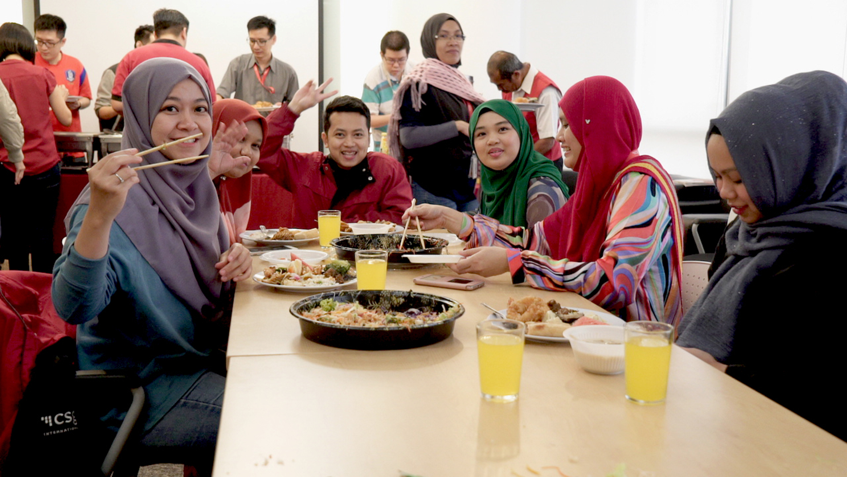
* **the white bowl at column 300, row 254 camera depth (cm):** 234.9
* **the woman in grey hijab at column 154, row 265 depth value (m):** 1.984
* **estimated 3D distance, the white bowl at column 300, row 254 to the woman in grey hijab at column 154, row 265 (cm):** 43.3
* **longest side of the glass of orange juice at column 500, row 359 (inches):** 4.6
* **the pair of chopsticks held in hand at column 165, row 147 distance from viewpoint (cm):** 188.4
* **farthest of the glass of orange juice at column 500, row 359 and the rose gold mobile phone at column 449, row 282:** rose gold mobile phone
